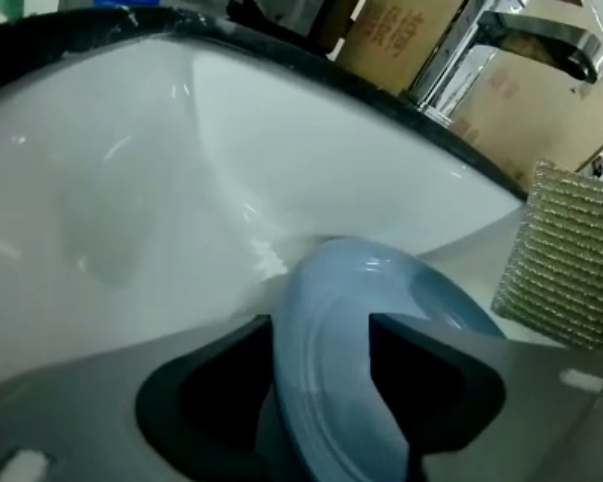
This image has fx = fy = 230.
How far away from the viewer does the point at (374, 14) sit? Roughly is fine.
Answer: I'd estimate 35 cm.
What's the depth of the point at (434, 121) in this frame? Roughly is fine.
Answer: It's roughly 14 cm from the lens.
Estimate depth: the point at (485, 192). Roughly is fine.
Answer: 20 cm or so.
